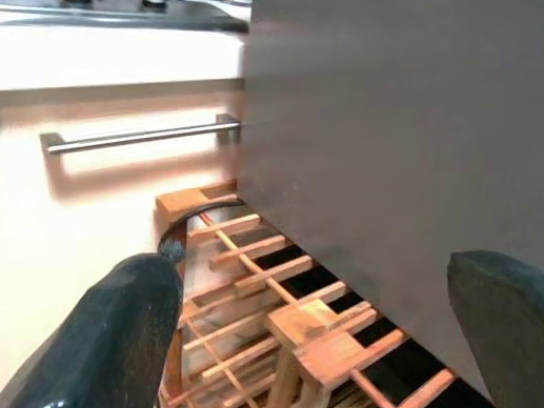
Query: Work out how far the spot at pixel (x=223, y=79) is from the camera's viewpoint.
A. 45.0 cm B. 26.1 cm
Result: A
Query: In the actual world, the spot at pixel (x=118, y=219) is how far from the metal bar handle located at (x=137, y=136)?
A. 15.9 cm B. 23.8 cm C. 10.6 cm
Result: C
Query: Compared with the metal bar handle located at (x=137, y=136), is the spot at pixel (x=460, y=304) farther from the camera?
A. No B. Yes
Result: A
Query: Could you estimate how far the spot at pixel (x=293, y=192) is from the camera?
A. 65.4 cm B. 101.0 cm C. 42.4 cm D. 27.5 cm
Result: C
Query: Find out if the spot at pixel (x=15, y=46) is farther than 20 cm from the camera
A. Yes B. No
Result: A
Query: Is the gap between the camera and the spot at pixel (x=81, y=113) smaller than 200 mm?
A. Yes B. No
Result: B
